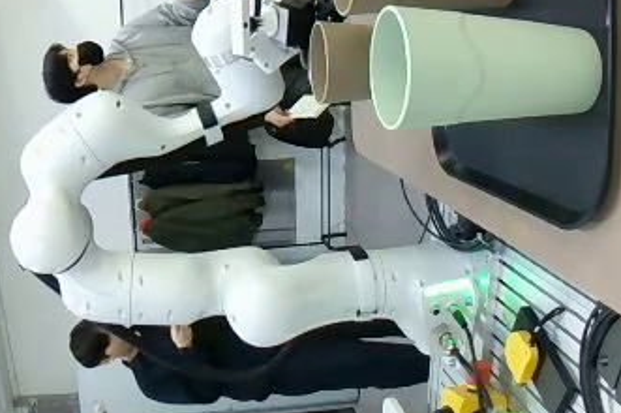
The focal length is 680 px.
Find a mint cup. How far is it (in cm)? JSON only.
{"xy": [447, 68], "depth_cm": 42.6}
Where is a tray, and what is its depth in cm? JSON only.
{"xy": [546, 164], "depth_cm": 55.1}
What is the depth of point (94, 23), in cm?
445.7
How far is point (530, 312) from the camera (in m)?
0.860
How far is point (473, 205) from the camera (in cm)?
71.3
